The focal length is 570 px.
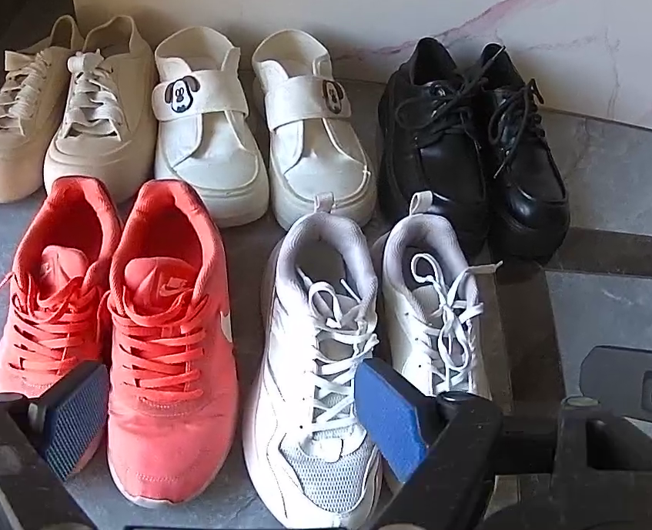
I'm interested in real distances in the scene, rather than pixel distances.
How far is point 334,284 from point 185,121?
22.8 centimetres

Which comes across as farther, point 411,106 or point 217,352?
point 411,106

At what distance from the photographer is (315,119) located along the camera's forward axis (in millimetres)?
536

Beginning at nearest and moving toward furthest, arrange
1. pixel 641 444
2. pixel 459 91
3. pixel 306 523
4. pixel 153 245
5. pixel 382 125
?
pixel 641 444, pixel 306 523, pixel 153 245, pixel 459 91, pixel 382 125

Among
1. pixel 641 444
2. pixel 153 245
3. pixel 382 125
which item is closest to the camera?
pixel 641 444

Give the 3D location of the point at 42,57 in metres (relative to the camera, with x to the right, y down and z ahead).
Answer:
(-0.279, -0.208, 0.502)

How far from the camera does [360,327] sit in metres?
0.40

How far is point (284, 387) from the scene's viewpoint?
389 mm

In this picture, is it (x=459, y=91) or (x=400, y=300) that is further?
(x=459, y=91)

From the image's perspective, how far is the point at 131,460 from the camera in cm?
36.2

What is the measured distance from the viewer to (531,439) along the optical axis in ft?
0.30

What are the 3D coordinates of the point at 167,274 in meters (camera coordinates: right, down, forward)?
(-0.109, 0.007, 0.391)

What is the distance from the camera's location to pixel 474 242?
530 millimetres

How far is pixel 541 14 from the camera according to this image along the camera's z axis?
1.960 ft

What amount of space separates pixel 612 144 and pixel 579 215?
164 millimetres

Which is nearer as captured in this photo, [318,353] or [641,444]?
[641,444]

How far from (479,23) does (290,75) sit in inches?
9.66

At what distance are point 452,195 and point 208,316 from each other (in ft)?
0.81

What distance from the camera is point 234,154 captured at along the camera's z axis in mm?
524

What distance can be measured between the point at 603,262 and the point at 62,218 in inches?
21.11

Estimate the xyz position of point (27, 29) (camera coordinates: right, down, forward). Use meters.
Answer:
(-0.413, -0.334, 0.689)

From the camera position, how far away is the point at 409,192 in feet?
1.73

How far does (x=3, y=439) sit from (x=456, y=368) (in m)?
0.35
